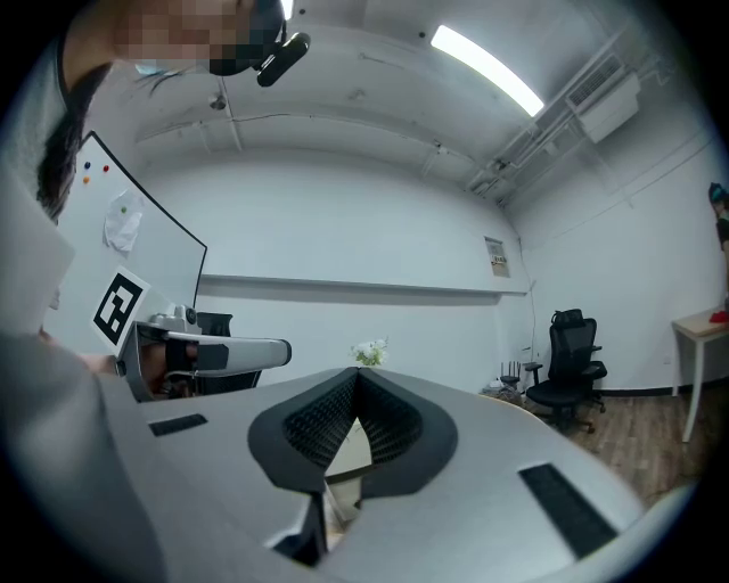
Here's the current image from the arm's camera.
Q: What depth would a depth sensor at the camera report for the flowers at (369,351)?
A: 2.1 feet.
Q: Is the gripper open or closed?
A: The gripper's tips are together, so it looks closed.
Q: From the camera, how far is pixel (210,301)?
A: 3.8 feet.
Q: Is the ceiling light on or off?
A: The ceiling light is on.
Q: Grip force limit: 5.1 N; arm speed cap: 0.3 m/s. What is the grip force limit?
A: 5.1 N
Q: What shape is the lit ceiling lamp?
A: Long, thin strip
